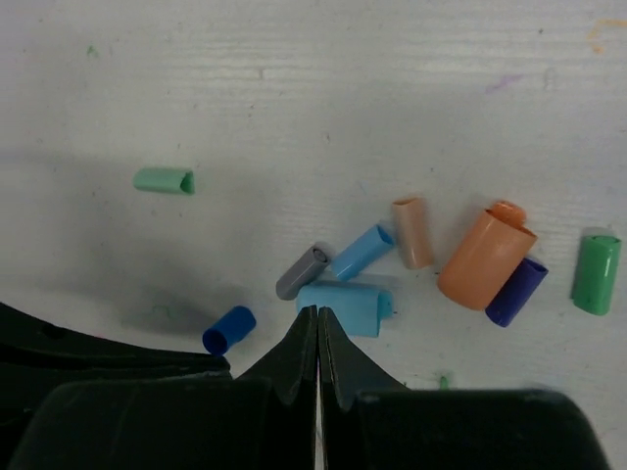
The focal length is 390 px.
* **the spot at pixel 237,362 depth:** 23.2 centimetres
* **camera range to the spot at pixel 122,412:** 3.2 centimetres
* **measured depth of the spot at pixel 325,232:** 18.8 centimetres
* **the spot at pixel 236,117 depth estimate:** 18.2 centimetres
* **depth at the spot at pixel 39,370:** 14.1 centimetres
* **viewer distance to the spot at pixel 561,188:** 15.2 centimetres
